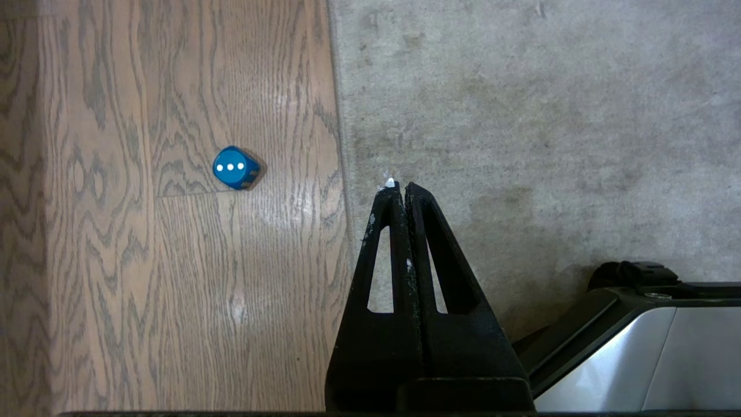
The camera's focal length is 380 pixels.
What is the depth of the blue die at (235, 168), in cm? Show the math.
Actual size ≈ 5.1 cm
Edge pixels: (224, 183), (246, 154)
Size in pixels = sqrt((246 - 224)^2 + (183 - 154)^2) = 36 px
Distance from the camera = focal length * actual size / size in pixels = 380 * 5.1 / 36 = 53.8 cm
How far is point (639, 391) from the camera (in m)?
0.317
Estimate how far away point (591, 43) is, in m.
0.555
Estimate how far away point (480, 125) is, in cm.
56.0
